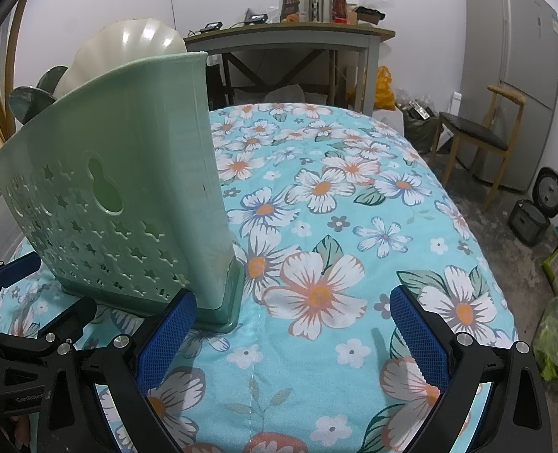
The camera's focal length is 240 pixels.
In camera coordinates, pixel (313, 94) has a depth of 112.4 centimeters.
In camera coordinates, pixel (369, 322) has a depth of 12.9 centimeters.
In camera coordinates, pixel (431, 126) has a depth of 134.9 centimeters.
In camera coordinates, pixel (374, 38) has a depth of 43.6 centimeters.
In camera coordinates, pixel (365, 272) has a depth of 15.6 centimeters.
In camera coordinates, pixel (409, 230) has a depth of 17.4 centimeters.
